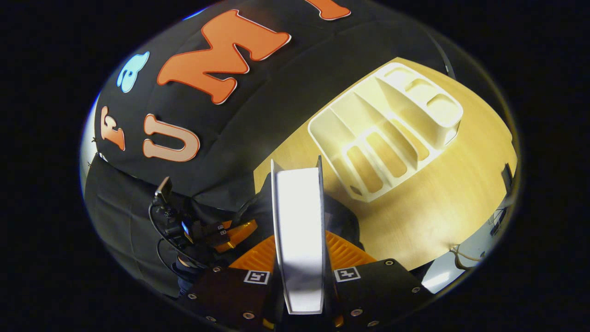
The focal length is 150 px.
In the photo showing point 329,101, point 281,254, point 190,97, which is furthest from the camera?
point 329,101

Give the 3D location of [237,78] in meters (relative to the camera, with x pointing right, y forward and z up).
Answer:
(-0.181, 0.351, 0.320)

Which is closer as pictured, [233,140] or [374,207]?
[374,207]

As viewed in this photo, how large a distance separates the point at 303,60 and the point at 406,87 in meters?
0.34

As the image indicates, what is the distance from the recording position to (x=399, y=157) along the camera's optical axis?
0.34 metres

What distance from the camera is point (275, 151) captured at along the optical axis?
77.1 cm

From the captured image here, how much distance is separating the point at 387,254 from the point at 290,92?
667mm

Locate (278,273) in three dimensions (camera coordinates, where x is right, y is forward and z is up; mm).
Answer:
(-12, 78, -80)

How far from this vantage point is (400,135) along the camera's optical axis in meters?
0.35

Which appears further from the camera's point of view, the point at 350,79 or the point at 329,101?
the point at 329,101

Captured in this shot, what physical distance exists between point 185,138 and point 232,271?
61.0 cm

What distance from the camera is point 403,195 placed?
1.005 ft

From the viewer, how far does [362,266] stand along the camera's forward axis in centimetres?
6.2

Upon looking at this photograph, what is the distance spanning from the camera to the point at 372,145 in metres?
0.40

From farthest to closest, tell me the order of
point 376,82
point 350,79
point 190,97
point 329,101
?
point 329,101
point 350,79
point 190,97
point 376,82

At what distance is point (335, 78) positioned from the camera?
474 millimetres

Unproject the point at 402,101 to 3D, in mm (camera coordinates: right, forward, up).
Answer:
(259, 254, 188)

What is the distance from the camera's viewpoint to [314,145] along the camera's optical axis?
0.59 metres

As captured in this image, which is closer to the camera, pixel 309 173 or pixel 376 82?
pixel 309 173

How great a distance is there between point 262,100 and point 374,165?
44.7 centimetres

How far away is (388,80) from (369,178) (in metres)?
0.30

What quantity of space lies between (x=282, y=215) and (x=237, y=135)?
571 millimetres

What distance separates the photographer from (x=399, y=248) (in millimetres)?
261
